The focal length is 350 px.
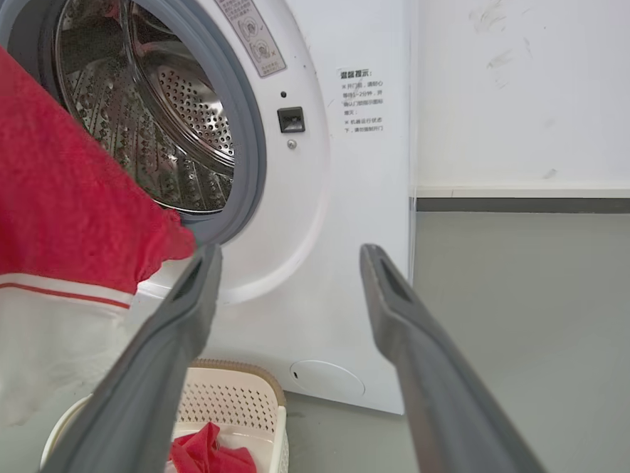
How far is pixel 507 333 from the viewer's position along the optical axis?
66.0 centimetres

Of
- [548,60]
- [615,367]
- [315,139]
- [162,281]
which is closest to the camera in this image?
[315,139]

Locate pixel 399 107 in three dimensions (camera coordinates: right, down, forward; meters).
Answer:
(0.061, -0.095, 0.263)

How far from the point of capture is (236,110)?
0.310 meters

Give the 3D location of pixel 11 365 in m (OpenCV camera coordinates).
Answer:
(-0.214, 0.091, 0.224)

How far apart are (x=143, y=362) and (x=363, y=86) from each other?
244 millimetres

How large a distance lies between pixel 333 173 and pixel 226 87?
120 millimetres

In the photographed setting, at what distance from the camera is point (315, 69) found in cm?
26.1

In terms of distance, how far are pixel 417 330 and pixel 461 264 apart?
2.613 ft

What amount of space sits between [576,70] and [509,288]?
45.4cm

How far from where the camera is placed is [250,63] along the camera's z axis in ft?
0.937

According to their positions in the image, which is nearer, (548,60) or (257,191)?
(257,191)

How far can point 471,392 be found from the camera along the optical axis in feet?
0.224

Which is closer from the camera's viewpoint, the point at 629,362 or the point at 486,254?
the point at 629,362

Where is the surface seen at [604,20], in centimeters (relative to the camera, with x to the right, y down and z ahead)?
(53.4, -40.0, 66.3)

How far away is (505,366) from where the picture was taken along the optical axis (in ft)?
2.008

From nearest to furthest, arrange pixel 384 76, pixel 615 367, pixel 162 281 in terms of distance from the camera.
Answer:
pixel 384 76, pixel 162 281, pixel 615 367

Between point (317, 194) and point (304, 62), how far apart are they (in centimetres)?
11.9

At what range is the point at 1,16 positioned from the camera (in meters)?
0.308

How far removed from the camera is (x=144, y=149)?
68.3cm

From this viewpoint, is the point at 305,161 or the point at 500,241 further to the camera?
the point at 500,241

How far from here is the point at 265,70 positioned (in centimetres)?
28.7

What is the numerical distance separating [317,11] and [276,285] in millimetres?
283
